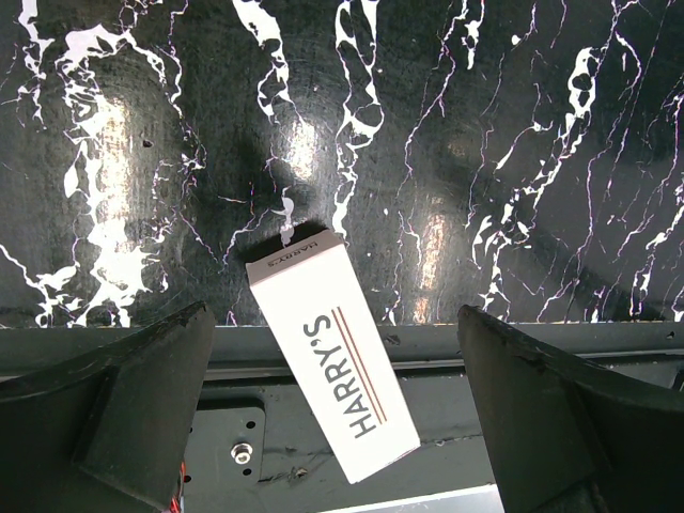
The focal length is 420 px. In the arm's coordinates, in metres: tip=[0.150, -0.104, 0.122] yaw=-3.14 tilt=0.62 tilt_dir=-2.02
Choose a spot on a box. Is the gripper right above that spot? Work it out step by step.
Box: at (305, 288)
Where the gripper would land: (283, 235)
Gap right in the picture ≈ 0.005 m
Gap up in the picture ≈ -0.022 m
Picture right, in the arm's axes = (cos(yaw), sin(yaw)) = (cos(-3.14), sin(-3.14)) = (-1.000, -0.002)
Picture up, in the arm's axes = (-sin(yaw), cos(yaw)) = (0.002, -1.000)
Move = gap right × picture right + gap up × picture up = 0.005 × (-1.000, -0.002) + (-0.022) × (0.002, -1.000) = (-0.005, 0.022) m
Goal = tip + move = (0.150, -0.104) + (-0.005, 0.022) = (0.145, -0.082) m
Length of the move = √((-0.005)² + 0.022²) = 0.023 m
Lined up (within 0.02 m)? 0.023 ≥ 0.02, so no
